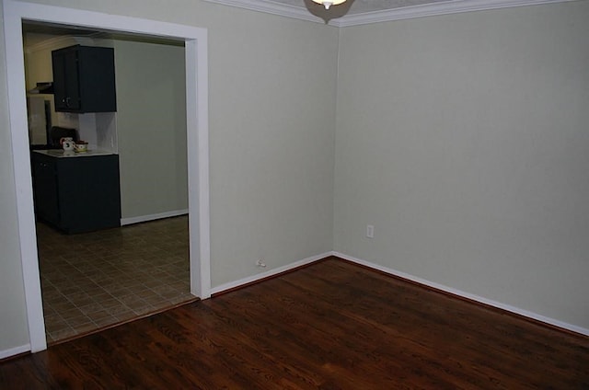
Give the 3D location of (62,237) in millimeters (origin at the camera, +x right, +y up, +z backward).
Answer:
(-2703, -498, -5352)

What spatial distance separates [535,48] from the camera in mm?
3309

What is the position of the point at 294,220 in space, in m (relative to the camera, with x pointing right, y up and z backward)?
(0.00, -0.24, -4.45)

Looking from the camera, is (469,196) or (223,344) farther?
(469,196)

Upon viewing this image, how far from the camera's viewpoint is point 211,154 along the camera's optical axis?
12.0ft

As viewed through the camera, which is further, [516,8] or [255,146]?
[255,146]

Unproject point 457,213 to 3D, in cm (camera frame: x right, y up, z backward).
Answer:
(137, -16, -387)

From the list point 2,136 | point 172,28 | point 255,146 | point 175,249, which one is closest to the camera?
point 2,136

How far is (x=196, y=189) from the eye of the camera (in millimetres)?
3654

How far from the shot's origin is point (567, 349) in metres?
3.11

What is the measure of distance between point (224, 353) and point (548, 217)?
2.51 meters

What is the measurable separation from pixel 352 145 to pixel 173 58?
305 centimetres

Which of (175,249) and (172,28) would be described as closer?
(172,28)

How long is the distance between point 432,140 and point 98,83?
398 centimetres

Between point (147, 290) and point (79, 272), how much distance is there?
0.84 meters

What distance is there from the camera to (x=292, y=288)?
406cm

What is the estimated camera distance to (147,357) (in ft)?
9.58

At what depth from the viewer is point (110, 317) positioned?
3400 millimetres

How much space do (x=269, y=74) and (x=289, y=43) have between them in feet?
1.19

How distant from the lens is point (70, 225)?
5457 mm

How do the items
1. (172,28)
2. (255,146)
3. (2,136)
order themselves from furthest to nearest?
(255,146), (172,28), (2,136)

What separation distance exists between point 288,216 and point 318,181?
1.67 ft

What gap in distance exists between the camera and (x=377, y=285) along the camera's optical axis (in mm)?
4160
